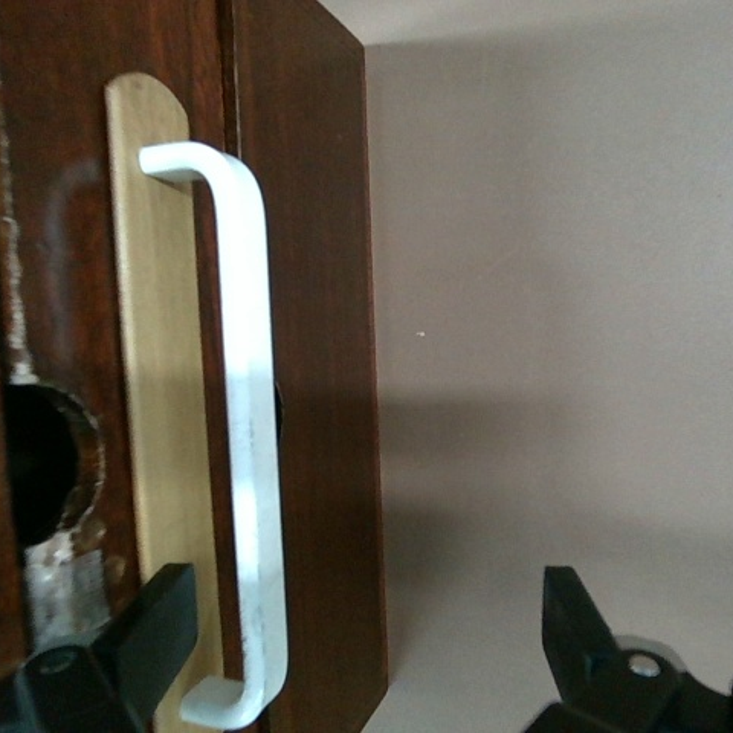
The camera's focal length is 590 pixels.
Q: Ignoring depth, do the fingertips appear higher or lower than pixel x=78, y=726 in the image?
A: In the image, the fingertips appear higher than pixel x=78, y=726.
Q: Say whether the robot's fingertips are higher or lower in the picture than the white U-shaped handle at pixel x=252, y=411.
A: In the picture, the robot's fingertips appear lower than the white U-shaped handle at pixel x=252, y=411.
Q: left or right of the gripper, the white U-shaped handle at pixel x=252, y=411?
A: Left, as far as I can tell.
